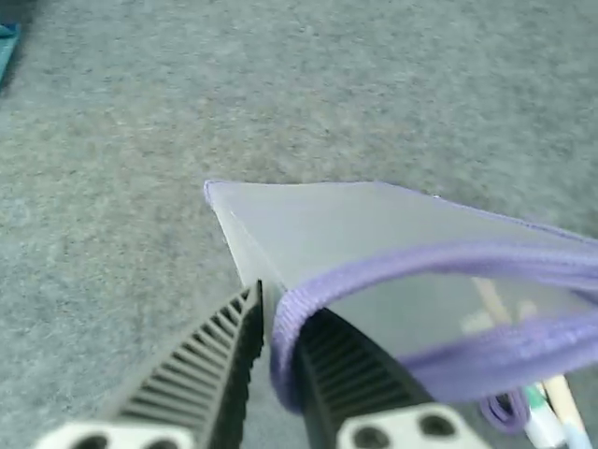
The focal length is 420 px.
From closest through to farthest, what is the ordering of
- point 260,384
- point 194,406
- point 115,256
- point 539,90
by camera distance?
point 194,406 → point 260,384 → point 115,256 → point 539,90

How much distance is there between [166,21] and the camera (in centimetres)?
39.0

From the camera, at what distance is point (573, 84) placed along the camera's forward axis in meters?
0.354

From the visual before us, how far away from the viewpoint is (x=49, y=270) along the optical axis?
0.297m

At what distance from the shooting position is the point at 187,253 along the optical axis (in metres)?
0.301

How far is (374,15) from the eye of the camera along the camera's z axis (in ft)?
1.277

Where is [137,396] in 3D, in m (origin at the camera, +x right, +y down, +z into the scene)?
(-0.031, 0.034, 0.083)

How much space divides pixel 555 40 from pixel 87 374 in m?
0.458

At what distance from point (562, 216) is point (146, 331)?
0.998 ft

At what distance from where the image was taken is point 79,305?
28.8 cm

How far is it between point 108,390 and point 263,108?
23.6cm

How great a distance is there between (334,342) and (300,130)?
261mm

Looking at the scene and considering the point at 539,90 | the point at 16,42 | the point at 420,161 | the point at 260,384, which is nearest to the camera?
the point at 260,384

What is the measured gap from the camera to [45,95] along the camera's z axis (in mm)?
359

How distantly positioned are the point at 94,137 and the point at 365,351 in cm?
31.8

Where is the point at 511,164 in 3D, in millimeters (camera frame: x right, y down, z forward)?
(165, -47, 326)

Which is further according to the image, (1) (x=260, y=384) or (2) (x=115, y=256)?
(2) (x=115, y=256)

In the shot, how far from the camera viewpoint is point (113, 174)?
12.89 inches

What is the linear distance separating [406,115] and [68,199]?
272 millimetres

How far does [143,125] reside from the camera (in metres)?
0.344

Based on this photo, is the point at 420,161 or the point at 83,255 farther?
the point at 420,161

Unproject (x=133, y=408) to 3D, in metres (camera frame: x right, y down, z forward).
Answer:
(-0.031, 0.034, 0.080)

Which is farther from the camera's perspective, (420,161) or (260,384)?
(420,161)
